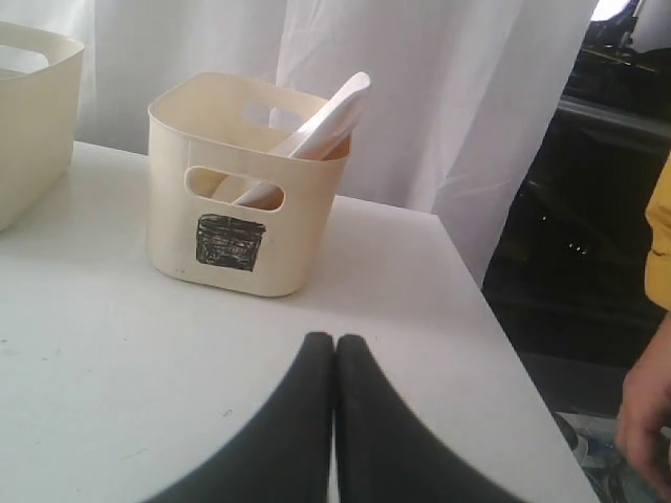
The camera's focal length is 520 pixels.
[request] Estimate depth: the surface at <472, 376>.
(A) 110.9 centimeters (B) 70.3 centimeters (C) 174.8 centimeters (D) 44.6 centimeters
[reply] D
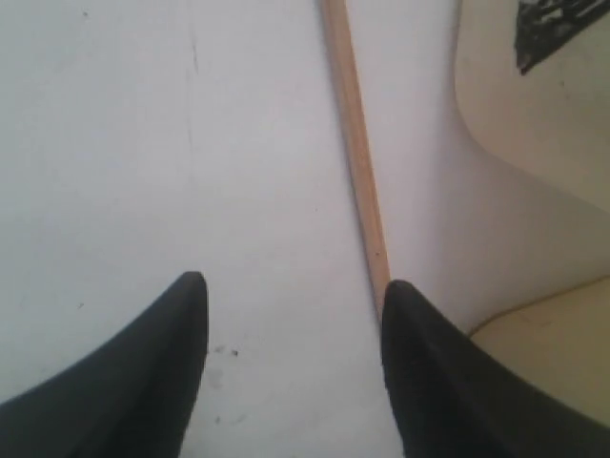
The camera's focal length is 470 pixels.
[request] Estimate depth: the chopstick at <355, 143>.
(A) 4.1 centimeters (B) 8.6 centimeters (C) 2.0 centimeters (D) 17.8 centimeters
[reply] D
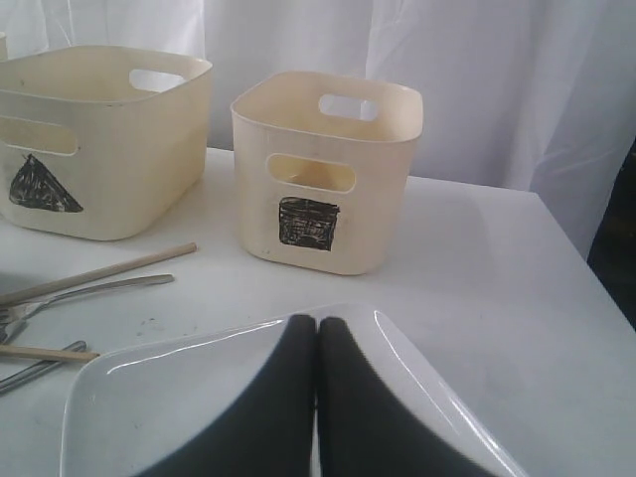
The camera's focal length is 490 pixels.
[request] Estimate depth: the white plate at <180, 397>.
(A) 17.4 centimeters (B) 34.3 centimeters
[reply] B
